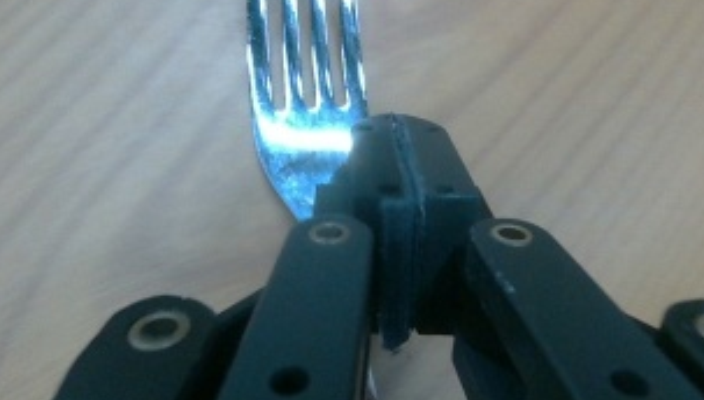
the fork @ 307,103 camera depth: 0.106 metres
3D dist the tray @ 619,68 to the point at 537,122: 0.027 metres
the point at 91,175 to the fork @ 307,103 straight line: 0.045 metres
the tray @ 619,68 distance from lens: 0.122 metres
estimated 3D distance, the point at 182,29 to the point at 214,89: 0.014 metres
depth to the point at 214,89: 0.103 metres
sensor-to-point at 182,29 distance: 0.103 metres
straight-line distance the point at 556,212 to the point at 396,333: 0.056 metres
